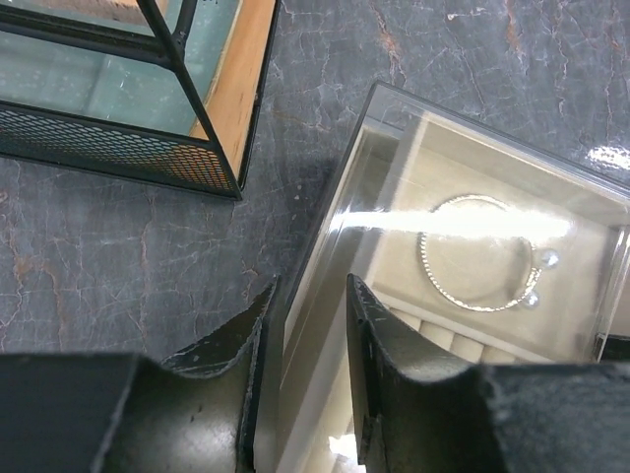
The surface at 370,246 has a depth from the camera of 18.4 cm.
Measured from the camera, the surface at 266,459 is 9.8 cm away.
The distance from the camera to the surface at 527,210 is 20.2 cm.
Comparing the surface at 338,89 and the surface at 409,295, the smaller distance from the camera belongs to the surface at 409,295.
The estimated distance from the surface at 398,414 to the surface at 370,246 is 13.2 cm.
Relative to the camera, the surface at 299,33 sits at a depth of 27.5 cm.
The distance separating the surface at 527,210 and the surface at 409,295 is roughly 7.9 cm.
